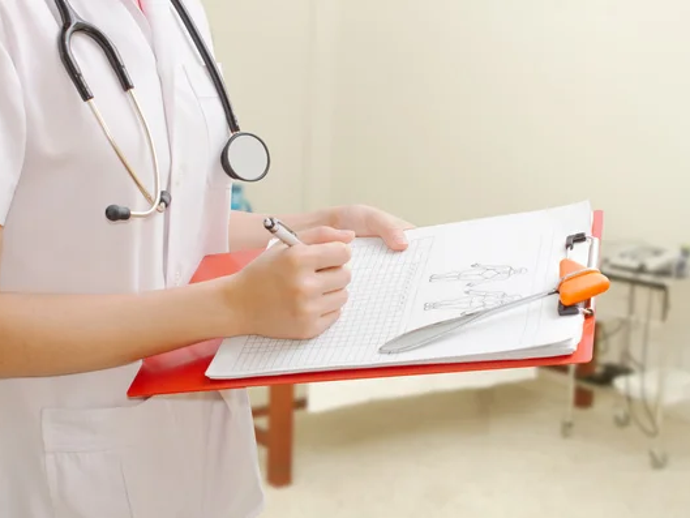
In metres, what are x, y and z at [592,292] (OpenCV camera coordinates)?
(0.20, 0.03, 0.66)

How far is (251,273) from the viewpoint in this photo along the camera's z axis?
2.14ft

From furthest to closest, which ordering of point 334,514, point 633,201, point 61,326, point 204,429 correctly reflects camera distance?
point 633,201, point 334,514, point 204,429, point 61,326

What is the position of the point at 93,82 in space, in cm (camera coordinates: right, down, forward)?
(-20, -14, 67)

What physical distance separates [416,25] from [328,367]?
2.72m

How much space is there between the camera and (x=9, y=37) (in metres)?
0.62

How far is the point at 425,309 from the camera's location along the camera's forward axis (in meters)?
0.73

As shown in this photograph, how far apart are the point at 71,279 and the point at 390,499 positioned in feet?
5.61

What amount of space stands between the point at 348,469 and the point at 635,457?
88 centimetres

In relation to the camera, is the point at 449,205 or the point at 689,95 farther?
the point at 449,205

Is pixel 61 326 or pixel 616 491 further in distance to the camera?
pixel 616 491

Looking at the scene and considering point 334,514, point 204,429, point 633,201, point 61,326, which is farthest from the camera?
point 633,201

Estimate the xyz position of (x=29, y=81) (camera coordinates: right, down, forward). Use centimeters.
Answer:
(-24, -14, 63)

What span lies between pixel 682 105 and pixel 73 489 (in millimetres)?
2347

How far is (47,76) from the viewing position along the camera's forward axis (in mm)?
639

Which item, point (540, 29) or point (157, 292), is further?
point (540, 29)

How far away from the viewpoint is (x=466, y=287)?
76cm

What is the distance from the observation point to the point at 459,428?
2653 mm

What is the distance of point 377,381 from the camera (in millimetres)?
2469

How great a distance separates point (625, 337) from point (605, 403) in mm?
240

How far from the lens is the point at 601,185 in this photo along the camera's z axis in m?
2.76

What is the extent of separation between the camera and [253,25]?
3070mm

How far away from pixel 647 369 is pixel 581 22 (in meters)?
1.18
